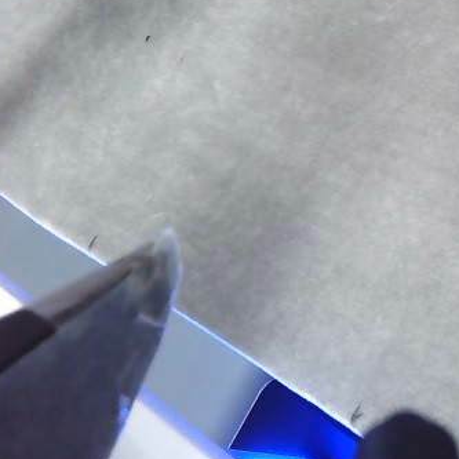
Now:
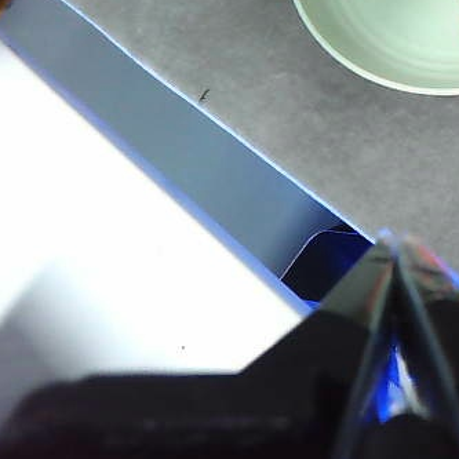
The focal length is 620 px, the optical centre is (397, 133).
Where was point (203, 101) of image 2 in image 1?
[91, 247]
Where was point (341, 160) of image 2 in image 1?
[209, 282]
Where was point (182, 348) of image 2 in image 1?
out of view
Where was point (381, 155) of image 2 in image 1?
[243, 271]
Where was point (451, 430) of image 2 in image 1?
on the gripper
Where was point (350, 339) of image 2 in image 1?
on the gripper
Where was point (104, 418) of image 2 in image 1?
on the gripper
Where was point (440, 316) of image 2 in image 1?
on the gripper
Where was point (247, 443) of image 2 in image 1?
on the gripper
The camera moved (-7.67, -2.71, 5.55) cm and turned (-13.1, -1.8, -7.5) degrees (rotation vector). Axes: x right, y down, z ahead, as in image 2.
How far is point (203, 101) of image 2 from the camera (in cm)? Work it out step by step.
In image 1: (91, 247)
Lens distortion: small
Corrected for the turn = (91, 247) rotated by (13.1, 1.8, 7.5) degrees = (115, 65)
Shift in x = 115 - 203 = -88 px
Pixels from centre = 115 - 397 = -282 px
Depth = (focal length * move right - pixels from centre * move ahead) / shift = (620 * (-7.67) - (-282) * 5.55) / (-88) = (-4755.4 - (-1565.1)) / (-88) = -3190.3 / (-88) = 36.3 cm
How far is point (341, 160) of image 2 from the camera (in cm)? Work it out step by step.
In image 1: (209, 282)
Lens distortion: small
Corrected for the turn = (209, 282) rotated by (13.1, 1.8, 7.5) degrees = (226, 114)
Shift in x = 226 - 341 = -115 px
Pixels from centre = 226 - 397 = -171 px
Depth = (focal length * move right - pixels from centre * move ahead) / shift = (620 * (-7.67) - (-171) * 5.55) / (-115) = (-4755.4 - (-949.05)) / (-115) = -3806.35 / (-115) = 33.1 cm
